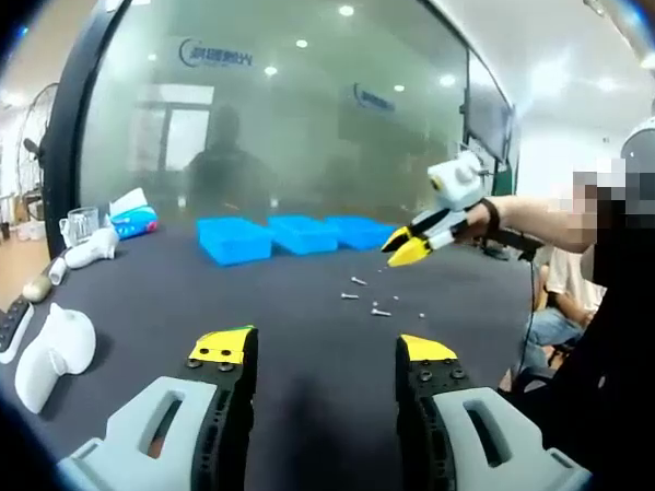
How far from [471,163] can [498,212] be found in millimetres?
94

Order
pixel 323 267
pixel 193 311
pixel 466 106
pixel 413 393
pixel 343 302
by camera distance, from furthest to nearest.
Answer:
pixel 466 106
pixel 323 267
pixel 343 302
pixel 193 311
pixel 413 393

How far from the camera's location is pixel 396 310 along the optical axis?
0.311 metres

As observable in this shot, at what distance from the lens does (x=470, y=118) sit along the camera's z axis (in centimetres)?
62.4

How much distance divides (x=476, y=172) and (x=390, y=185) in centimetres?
70.2

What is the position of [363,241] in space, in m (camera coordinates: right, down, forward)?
(0.093, -0.011, 0.594)

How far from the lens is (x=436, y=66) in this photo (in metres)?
0.916

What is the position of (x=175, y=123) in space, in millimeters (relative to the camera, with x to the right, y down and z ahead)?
(-428, -339, 479)

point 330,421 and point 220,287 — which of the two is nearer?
point 330,421

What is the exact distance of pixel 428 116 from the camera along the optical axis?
0.975m

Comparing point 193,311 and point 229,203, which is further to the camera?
point 229,203

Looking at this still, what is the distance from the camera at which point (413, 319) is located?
286mm

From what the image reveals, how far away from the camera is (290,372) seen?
0.617 feet

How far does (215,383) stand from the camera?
0.062 m

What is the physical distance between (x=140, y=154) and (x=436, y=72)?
4.699ft

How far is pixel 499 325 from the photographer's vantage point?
256 mm

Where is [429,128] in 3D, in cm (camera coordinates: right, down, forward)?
(52.2, -59.7, 100.0)

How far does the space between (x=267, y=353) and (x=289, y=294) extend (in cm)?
13.4

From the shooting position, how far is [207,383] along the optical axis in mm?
61

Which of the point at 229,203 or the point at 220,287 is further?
the point at 229,203

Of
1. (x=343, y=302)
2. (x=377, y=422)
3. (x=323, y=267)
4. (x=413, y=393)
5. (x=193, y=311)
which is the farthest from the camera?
(x=323, y=267)

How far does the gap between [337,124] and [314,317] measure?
2.295 ft

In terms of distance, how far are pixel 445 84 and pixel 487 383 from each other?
57.70 inches
